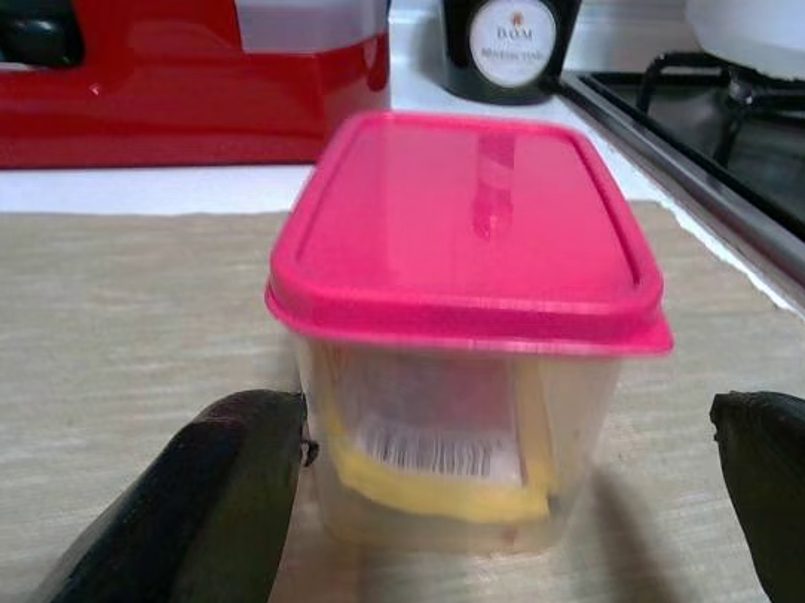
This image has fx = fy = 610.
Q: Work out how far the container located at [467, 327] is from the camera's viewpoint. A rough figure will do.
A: About 3 inches.
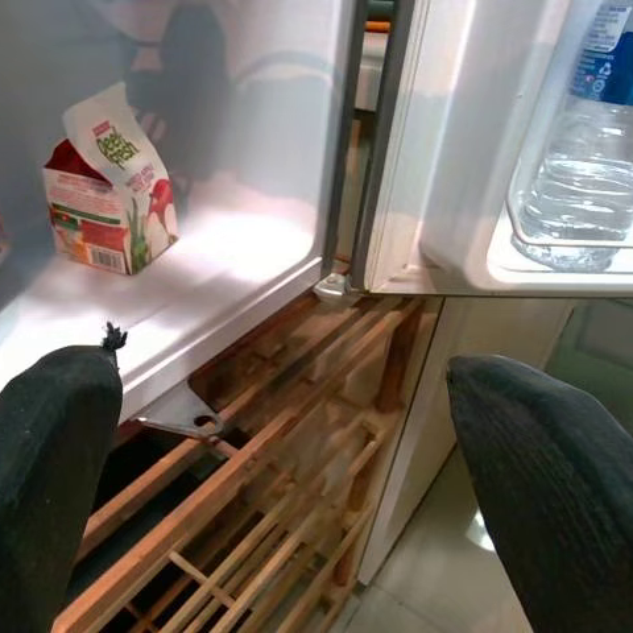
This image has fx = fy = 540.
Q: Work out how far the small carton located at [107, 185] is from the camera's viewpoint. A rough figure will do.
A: About 13 inches.
